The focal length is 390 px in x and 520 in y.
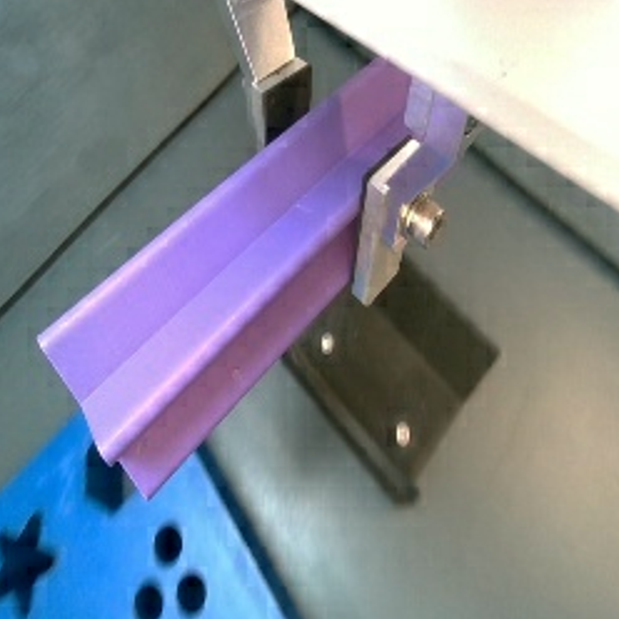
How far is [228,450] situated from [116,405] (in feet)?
0.696

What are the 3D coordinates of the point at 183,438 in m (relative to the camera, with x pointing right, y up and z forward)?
(-0.038, -0.029, 0.117)

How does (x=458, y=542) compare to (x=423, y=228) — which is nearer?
(x=423, y=228)

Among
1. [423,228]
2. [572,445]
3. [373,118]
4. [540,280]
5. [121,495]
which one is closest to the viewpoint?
[423,228]

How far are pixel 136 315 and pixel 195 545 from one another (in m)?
0.172

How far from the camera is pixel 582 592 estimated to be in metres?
0.260

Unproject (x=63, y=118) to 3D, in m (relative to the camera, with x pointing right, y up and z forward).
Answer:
(-0.218, 0.127, 0.338)

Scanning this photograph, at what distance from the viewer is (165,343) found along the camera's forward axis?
107 millimetres

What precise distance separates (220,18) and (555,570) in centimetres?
44.8

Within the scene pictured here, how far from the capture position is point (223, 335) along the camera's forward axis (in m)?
0.107

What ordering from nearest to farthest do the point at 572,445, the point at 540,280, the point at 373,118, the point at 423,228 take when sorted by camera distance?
the point at 423,228, the point at 373,118, the point at 572,445, the point at 540,280

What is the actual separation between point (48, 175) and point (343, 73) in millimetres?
288

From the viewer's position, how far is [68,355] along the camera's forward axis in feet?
0.318

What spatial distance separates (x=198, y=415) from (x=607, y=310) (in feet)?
1.090

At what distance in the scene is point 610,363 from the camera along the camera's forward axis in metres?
0.300

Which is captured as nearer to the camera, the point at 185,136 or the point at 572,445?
the point at 572,445

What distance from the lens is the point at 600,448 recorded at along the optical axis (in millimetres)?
284

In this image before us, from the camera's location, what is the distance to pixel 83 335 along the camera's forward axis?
3.86 inches

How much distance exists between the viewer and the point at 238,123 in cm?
39.1

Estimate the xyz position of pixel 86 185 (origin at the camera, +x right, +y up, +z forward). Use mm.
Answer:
(-208, 87, 357)

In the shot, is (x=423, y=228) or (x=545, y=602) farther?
(x=545, y=602)

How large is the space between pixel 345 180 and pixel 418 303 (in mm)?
179

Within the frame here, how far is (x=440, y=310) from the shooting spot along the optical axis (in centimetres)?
28.7
